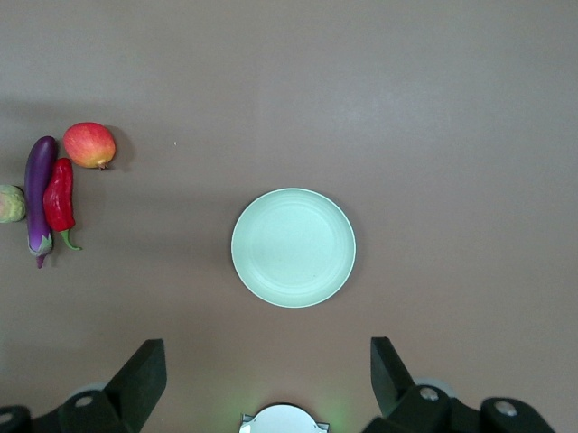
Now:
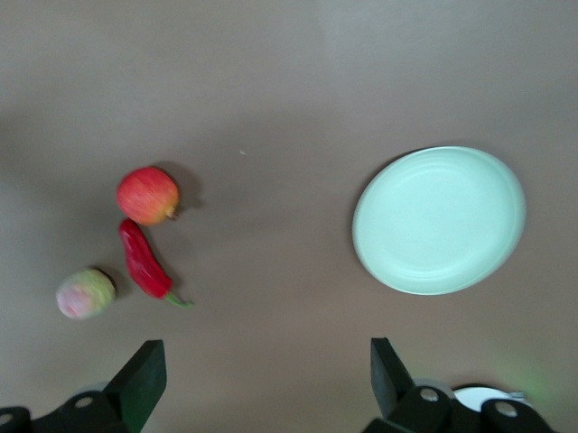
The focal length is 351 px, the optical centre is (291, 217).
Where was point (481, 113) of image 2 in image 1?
[348, 180]
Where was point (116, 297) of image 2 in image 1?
[25, 215]
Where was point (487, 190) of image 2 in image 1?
[337, 237]
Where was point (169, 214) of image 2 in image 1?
[99, 163]
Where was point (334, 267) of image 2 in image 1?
[212, 258]
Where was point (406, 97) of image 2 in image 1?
[301, 150]
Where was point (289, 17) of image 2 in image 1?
[241, 66]
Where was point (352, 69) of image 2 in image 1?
[271, 116]
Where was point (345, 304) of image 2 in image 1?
[210, 293]
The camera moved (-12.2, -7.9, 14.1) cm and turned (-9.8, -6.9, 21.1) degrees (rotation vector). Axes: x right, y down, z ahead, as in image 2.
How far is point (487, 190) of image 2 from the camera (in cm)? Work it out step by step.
In image 1: (337, 237)
Lens distortion: small
Without the rotation = (337, 237) rotated by (9.8, 6.9, -21.1) degrees = (374, 151)
Parallax in x = 374 - 487 = -113 px
Pixels from centre = 374 - 291 = 83 px
Depth = (focal length * move right - pixels from centre * move ahead) / parallax = (351 * (-12.2) - 83 * 14.1) / (-113) = (-4282.2 - 1170.3) / (-113) = -5452.5 / (-113) = 48.3 cm
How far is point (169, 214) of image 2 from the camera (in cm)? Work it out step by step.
In image 1: (99, 163)
Lens distortion: small
Without the rotation = (99, 163) rotated by (9.8, 6.9, -21.1) degrees = (129, 170)
Parallax in y = 170 - 214 = -44 px
Pixels from centre = 170 - 217 = -47 px
Depth = (focal length * move down - pixels from centre * move ahead) / parallax = (351 * (-7.9) - (-47) * 14.1) / (-44) = (-2772.9 - (-662.7)) / (-44) = -2110.2 / (-44) = 48.0 cm
